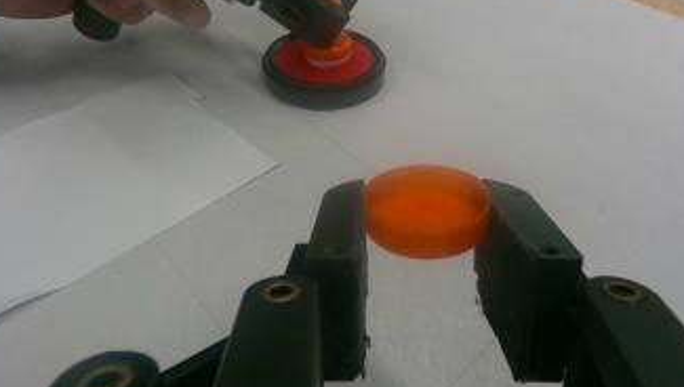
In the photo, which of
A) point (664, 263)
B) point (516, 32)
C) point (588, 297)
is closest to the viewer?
point (588, 297)

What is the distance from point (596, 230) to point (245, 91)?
189mm

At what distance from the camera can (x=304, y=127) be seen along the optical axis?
233mm

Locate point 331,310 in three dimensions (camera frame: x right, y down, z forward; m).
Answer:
(-0.002, 0.018, 0.073)

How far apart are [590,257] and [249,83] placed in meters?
0.195

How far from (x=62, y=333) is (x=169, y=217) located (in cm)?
5.5

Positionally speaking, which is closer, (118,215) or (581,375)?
(581,375)

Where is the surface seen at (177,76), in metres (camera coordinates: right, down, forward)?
(-0.092, -0.066, 0.266)

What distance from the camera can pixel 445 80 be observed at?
0.863 ft

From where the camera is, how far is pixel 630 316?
60 mm

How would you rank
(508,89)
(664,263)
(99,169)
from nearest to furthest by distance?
(664,263), (99,169), (508,89)

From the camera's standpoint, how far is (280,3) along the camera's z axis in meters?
0.221

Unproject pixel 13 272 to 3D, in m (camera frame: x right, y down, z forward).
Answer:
(-0.117, 0.028, 0.174)

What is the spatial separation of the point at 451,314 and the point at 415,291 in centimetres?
1.5

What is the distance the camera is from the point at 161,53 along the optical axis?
28.4 cm

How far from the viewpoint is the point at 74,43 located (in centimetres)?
29.3

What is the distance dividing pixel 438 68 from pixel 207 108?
5.32 inches

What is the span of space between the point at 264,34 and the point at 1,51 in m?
0.151

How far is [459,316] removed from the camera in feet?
0.515

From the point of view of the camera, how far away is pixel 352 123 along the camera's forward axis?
0.236 metres

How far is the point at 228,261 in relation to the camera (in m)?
0.176

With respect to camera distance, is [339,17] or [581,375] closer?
[581,375]

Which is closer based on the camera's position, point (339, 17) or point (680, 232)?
point (680, 232)
